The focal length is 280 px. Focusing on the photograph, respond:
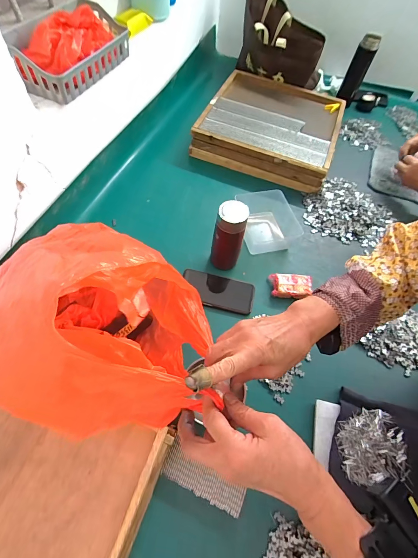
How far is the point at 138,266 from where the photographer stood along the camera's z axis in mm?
328

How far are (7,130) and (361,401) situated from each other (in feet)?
2.612

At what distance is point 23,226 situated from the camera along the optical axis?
0.538 m

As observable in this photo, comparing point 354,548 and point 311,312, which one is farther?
point 311,312

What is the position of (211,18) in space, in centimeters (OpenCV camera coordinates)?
(1.0, -101.9, 107.5)

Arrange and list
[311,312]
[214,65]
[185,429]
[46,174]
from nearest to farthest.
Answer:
[185,429] < [311,312] < [46,174] < [214,65]

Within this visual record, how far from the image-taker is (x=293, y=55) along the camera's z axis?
33.01 inches

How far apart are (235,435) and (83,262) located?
0.234 meters

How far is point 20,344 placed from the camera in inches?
9.46

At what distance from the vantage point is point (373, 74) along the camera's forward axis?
3.073 ft

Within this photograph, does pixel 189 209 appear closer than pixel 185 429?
No

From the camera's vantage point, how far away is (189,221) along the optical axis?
717 millimetres

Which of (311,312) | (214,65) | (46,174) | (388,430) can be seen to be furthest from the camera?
(214,65)

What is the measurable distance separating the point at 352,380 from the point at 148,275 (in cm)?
44.1

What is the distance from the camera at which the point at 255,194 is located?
695 mm

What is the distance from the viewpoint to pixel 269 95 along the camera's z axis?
89.1 centimetres

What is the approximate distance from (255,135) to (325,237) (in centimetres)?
34.8

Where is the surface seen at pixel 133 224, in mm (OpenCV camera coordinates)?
(-190, -137, 691)

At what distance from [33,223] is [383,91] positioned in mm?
1242

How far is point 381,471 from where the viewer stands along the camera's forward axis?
0.453 m

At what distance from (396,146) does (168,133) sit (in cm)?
74.1

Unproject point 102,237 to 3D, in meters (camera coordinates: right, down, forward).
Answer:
(-0.171, -0.067, 0.442)

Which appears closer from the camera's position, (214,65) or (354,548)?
(354,548)
